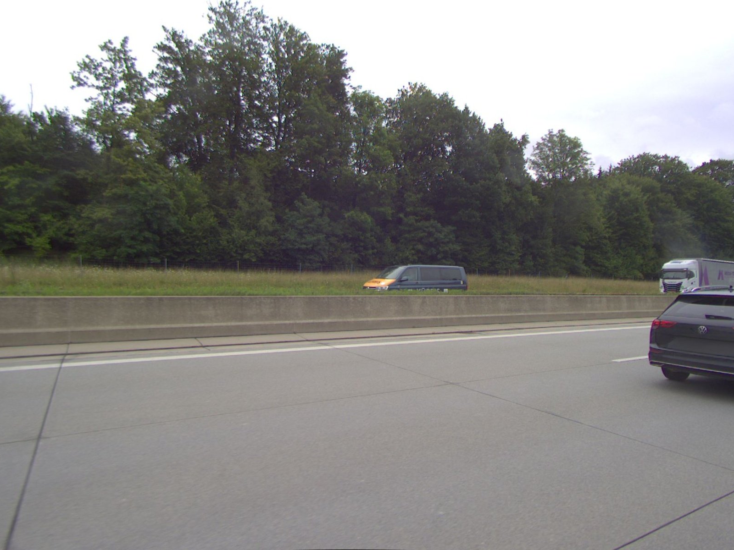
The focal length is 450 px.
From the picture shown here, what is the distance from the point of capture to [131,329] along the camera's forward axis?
9.51 meters

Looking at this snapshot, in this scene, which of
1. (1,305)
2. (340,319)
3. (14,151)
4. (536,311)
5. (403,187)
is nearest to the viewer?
(1,305)

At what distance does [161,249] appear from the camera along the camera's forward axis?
42.8m

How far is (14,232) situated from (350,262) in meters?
32.9

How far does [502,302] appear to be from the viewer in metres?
15.8

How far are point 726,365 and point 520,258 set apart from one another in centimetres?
7194

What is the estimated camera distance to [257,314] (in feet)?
36.3

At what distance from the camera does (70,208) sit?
4171 centimetres

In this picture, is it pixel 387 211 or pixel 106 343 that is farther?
pixel 387 211

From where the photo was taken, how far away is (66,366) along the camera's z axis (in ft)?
22.5

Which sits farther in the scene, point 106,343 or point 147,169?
point 147,169

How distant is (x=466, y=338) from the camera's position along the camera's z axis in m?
10.9

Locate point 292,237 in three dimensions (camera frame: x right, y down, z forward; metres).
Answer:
(-7.90, -3.77, 47.47)

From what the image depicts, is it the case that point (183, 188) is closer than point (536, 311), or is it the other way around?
point (536, 311)

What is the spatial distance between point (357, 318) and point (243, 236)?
112ft

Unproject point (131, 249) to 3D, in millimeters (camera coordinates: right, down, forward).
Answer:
(-20809, -2172, 39362)

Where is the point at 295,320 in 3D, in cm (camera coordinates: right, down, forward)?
(-185, 112, 1153)

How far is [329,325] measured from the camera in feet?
39.5

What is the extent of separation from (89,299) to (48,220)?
38301mm

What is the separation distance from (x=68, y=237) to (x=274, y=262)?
1924cm

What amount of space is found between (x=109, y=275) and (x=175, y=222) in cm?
1562

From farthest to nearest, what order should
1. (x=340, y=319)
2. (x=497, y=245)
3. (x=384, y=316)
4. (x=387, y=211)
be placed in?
(x=497, y=245), (x=387, y=211), (x=384, y=316), (x=340, y=319)

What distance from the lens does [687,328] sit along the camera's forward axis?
15.2 ft
